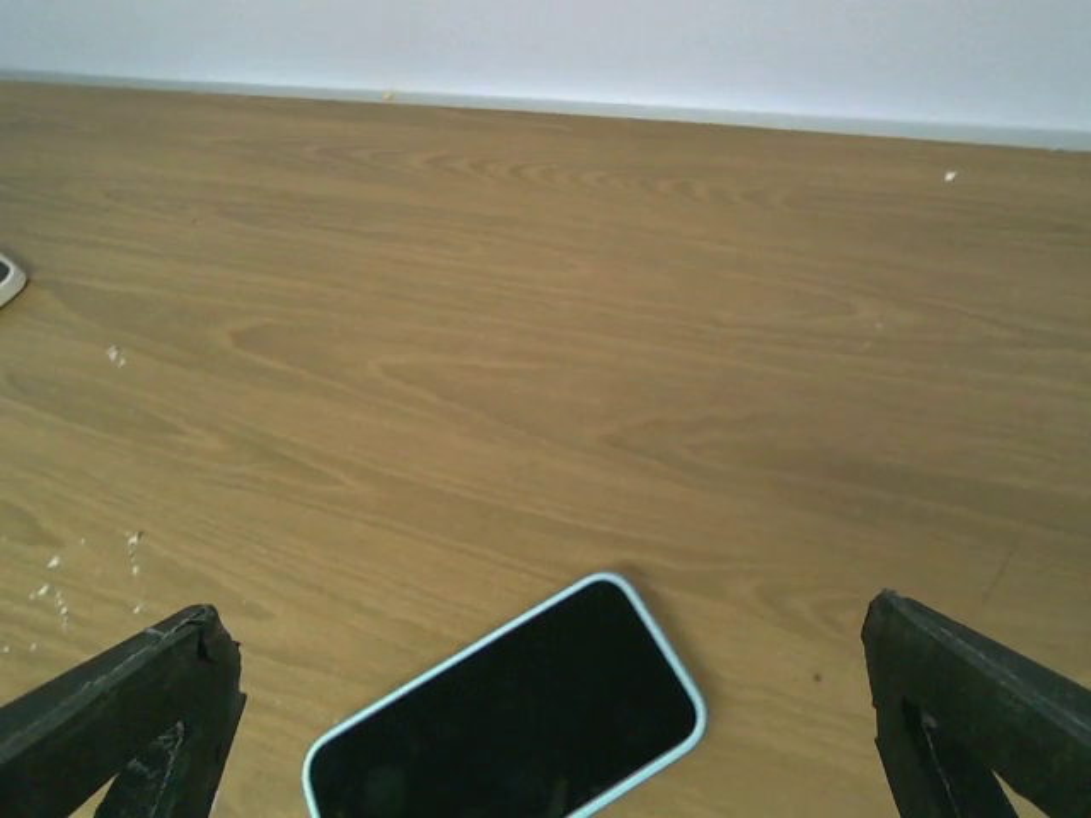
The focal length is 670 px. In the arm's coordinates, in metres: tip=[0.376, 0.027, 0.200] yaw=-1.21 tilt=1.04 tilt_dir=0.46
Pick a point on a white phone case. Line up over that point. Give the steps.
White phone case: pixel (619, 580)
Where the gripper would land: (632, 761)
Gap right in the image ≈ -0.001 m
Gap up in the image ≈ 0.068 m
Image right, in the arm's axes = (cos(yaw), sin(yaw)) = (cos(-1.21), sin(-1.21)) = (0.353, -0.936)
Image up, in the arm's axes = (-sin(yaw), cos(yaw)) = (0.936, 0.353)
Move = gap right * image right + gap up * image up = -0.001 * (0.353, -0.936) + 0.068 * (0.936, 0.353) = (0.063, 0.025) m
Goal = tip + move = (0.376, 0.027) + (0.063, 0.025) = (0.439, 0.052) m
Length of the move = sqrt(0.063^2 + 0.025^2) = 0.068 m
Lined up to begin with (within 0.02 m)? 0.068 >= 0.02, so no
